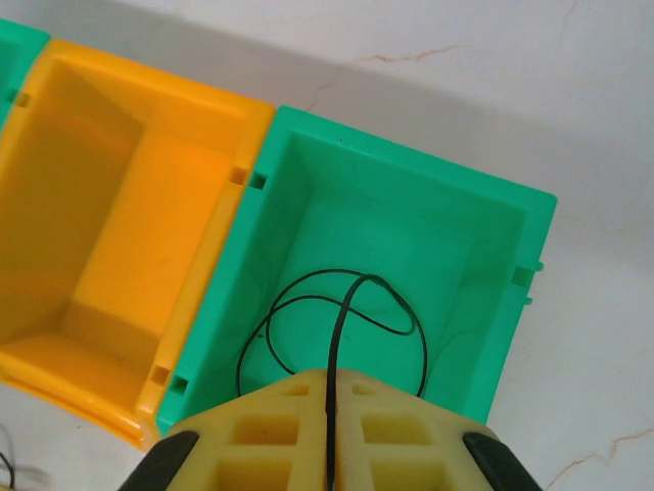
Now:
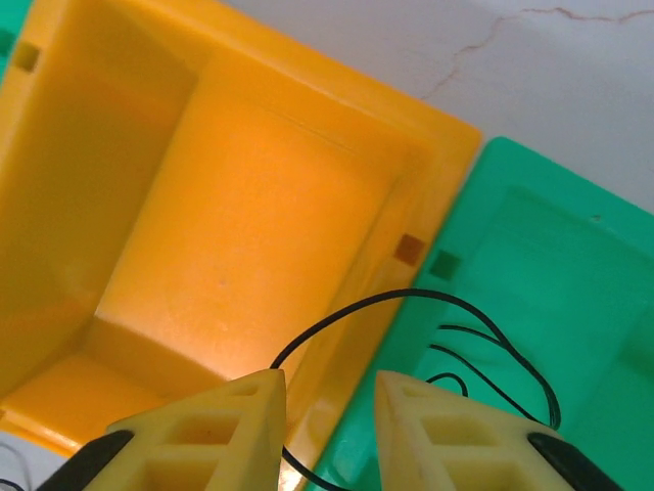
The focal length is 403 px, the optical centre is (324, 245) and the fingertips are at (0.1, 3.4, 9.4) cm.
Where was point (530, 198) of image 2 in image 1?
[304, 137]
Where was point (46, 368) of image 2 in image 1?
[30, 336]
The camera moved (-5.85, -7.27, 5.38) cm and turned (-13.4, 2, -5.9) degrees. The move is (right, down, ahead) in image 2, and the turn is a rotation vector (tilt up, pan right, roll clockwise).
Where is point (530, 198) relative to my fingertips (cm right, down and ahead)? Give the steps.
Same point in image 1: (304, 137)
Lens distortion: small
With the camera's turn undone = (304, 137) rotated by (13.4, -2, 5.9) degrees = (305, 24)
Parallax in x = 305 - 530 = -225 px
Pixels from centre = 305 - 324 = -19 px
Depth = (focal length * move right - pixels from centre * move ahead) / parallax = (403 * (-5.85) - (-19) * 5.38) / (-225) = (-2357.55 - (-102.22)) / (-225) = -2255.33 / (-225) = 10.0 cm
Right of the camera = (x - centre x) * depth / focal length = (530 - 324) * 10.0 / 403 = 5.1 cm
Down from the camera = (y - centre y) * depth / focal length = (198 - 245) * 10.0 / 403 = -1.2 cm
Offset = (right, down, depth) - fingertips = (5.1, -1.2, 10.0) - (0.1, 3.4, 9.4) = (5.0, -4.6, 0.6) cm
Would closing now pinch that exact spot? no
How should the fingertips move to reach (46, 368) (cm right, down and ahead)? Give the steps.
Same point in image 1: (30, 336)
Lens distortion: small
With the camera's turn undone = (30, 336) rotated by (13.4, -2, 5.9) degrees = (10, 210)
Parallax in y = 210 - 368 = -158 px
Pixels from centre = 210 - 245 = -35 px
Depth = (focal length * move down - pixels from centre * move ahead) / parallax = (403 * (-7.27) - (-35) * 5.38) / (-158) = (-2929.81 - (-188.3)) / (-158) = -2741.51 / (-158) = 17.4 cm
Right of the camera ≈ -12.2 cm
Down from the camera ≈ 5.4 cm
Offset = (right, down, depth) - fingertips = (-12.2, 5.4, 17.4) - (0.1, 3.4, 9.4) = (-12.3, 2.0, 8.0) cm
Would closing now pinch that exact spot? no
